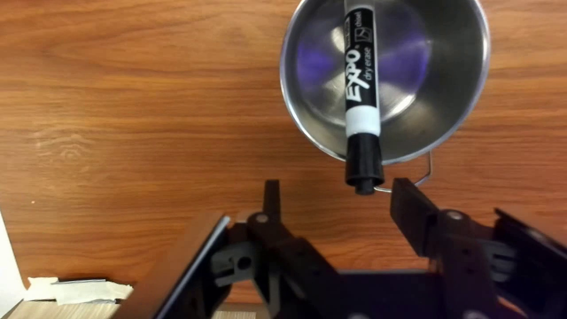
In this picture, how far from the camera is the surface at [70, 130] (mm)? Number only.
250
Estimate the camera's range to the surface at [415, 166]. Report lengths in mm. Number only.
239
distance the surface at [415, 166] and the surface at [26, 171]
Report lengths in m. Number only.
0.307
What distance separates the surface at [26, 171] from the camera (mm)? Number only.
265
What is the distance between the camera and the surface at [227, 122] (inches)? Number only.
9.4
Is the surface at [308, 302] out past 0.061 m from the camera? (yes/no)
Yes.
